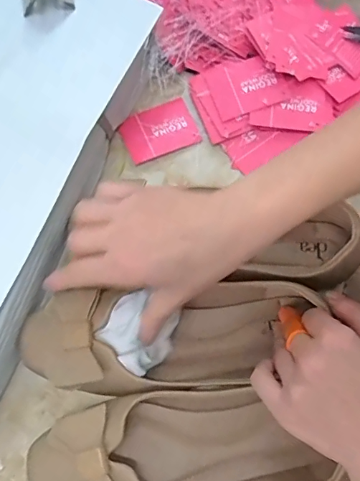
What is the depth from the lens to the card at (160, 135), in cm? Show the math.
Opposite edges: (124, 144), (193, 118)
Actual size across the line of sight ≈ 7.3 cm
Size in pixels = sqrt((193 - 124)^2 + (144 - 118)^2) = 74 px
Focal length ≈ 440 px
Depth = focal length * actual size / size in pixels = 440 * 7.3 / 74 = 43.4 cm
